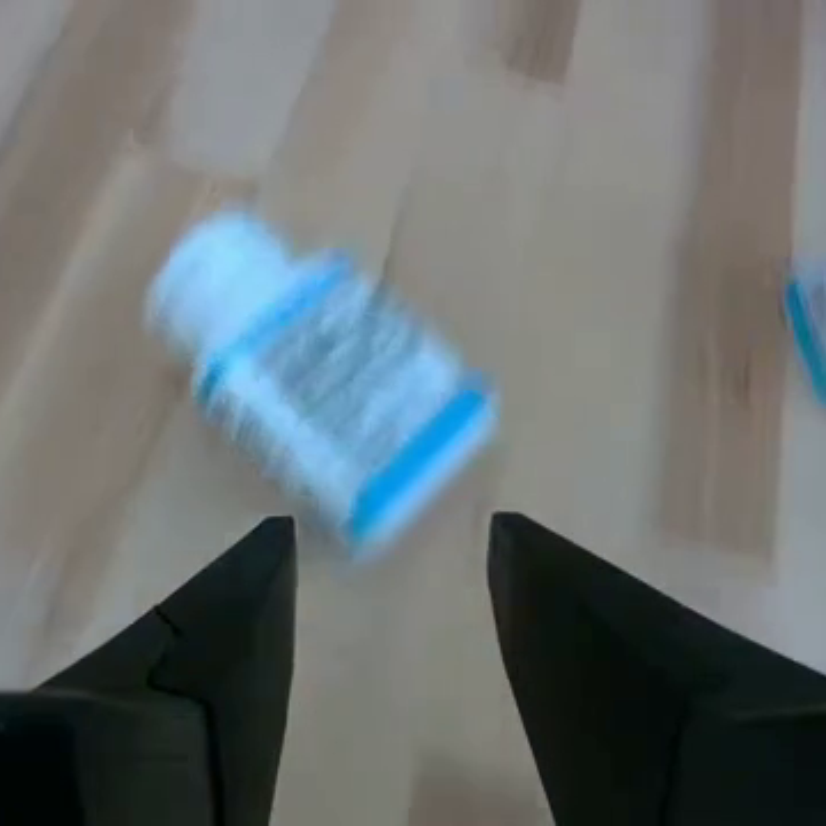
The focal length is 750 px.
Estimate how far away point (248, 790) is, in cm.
7.4
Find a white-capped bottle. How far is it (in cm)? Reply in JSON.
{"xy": [340, 391], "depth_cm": 17.1}
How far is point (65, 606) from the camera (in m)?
0.184
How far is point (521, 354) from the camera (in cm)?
22.7
